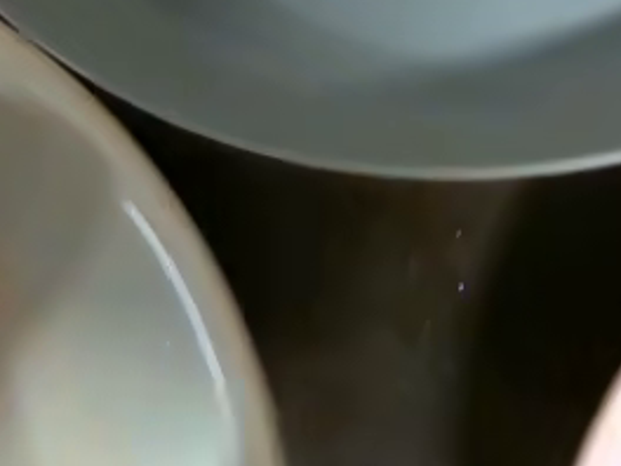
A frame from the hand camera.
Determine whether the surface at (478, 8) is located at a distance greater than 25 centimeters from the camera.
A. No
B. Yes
A.

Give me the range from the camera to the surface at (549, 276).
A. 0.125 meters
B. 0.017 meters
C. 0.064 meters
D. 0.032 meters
A.

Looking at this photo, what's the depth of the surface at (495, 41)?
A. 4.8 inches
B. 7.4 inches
A.

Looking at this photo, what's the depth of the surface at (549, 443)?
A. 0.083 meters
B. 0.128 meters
B.

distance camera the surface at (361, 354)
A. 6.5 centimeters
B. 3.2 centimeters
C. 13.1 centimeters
C.

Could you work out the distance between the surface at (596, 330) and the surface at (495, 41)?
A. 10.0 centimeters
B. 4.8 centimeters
B.

